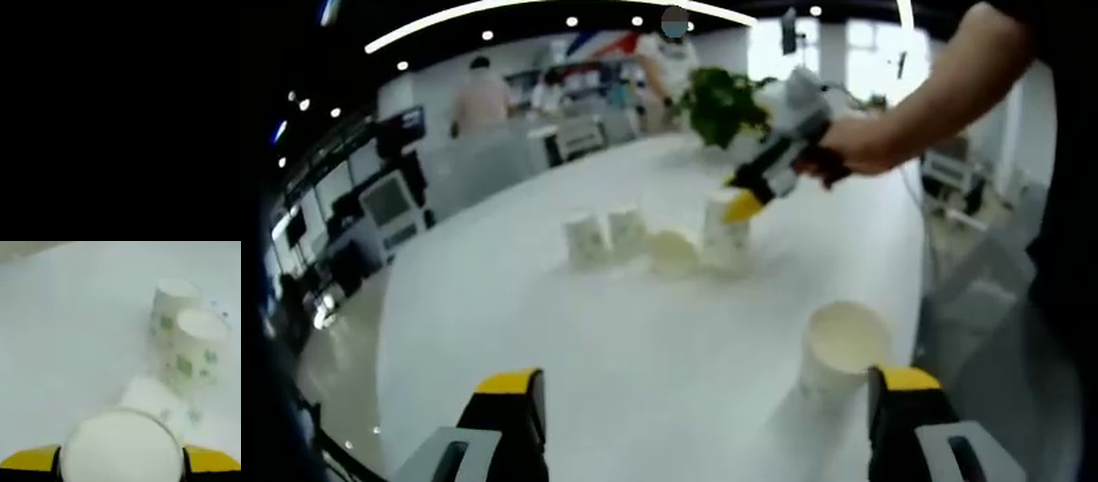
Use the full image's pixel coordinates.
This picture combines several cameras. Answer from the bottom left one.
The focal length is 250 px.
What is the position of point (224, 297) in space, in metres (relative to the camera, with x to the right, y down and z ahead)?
(0.194, -0.115, 0.428)

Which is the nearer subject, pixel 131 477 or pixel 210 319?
pixel 131 477

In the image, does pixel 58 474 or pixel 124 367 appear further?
pixel 124 367

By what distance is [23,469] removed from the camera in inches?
3.42

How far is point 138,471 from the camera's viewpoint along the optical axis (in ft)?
0.312

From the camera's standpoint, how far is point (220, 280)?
47.9cm

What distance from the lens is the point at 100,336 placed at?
348mm

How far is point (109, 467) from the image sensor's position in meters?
0.096

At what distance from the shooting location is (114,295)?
1.420 ft

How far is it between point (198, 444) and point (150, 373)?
0.343ft

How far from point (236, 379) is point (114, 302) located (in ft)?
0.769

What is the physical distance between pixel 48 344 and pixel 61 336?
0.024 metres

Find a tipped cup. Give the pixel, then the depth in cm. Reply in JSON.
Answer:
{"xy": [155, 400], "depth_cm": 19.2}

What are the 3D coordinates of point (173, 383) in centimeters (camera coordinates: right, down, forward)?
(6.0, 2.4, 27.8)

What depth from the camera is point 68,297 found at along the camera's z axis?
1.410 ft

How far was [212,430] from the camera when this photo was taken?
0.776ft

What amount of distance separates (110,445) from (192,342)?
0.148m
